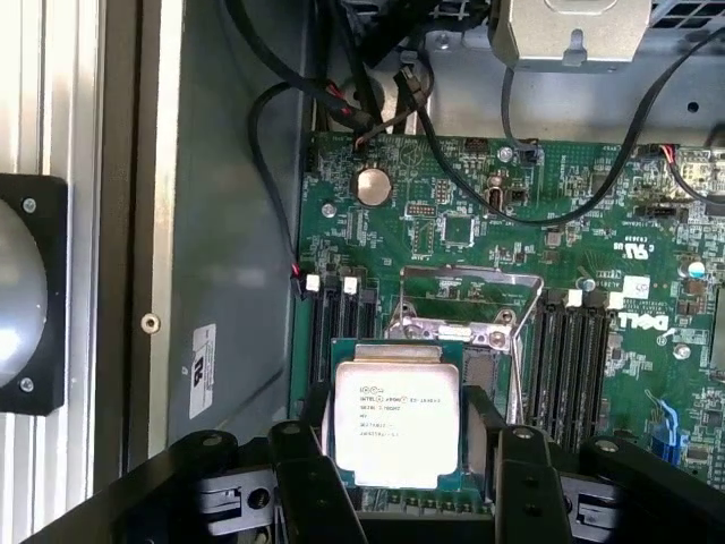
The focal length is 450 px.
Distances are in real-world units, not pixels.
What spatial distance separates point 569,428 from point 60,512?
34.5cm

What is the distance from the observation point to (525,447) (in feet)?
0.319

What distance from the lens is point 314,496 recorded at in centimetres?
7.7

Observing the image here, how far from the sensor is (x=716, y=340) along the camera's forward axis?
0.231 meters

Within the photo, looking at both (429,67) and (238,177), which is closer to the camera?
(238,177)

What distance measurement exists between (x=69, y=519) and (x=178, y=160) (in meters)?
0.077

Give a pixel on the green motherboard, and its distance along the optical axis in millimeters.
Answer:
(453,227), 247 millimeters

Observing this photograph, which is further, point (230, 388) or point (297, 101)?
point (297, 101)

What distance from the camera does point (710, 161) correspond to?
22.9cm

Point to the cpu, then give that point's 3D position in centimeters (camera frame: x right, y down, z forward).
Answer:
(397, 416), at (1.1, 4.3, 13.7)

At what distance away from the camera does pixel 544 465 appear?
8.9 centimetres

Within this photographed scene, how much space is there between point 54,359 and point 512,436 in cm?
31.0

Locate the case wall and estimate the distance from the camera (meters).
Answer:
(227,227), 0.166 meters

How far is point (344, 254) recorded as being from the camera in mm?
255

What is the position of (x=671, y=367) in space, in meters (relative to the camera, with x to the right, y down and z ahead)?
(0.166, 0.049, 0.237)

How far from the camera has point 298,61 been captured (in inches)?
9.40

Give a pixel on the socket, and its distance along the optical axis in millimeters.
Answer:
[465, 297], 248 millimeters

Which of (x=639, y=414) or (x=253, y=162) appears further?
(x=639, y=414)

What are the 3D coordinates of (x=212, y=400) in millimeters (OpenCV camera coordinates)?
(-55, 45, 163)

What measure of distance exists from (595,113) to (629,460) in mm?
217

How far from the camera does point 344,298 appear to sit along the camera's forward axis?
248 millimetres
